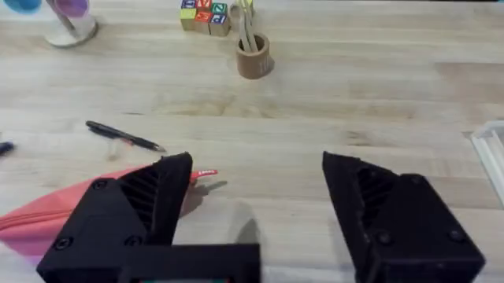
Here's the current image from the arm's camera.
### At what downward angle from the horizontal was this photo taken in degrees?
roughly 61°

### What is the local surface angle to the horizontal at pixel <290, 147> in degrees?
roughly 0°

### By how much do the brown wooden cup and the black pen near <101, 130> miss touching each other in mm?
roughly 183mm

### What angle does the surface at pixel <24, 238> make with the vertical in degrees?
roughly 20°

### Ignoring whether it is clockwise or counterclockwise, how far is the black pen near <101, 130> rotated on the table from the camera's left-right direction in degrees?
roughly 20°

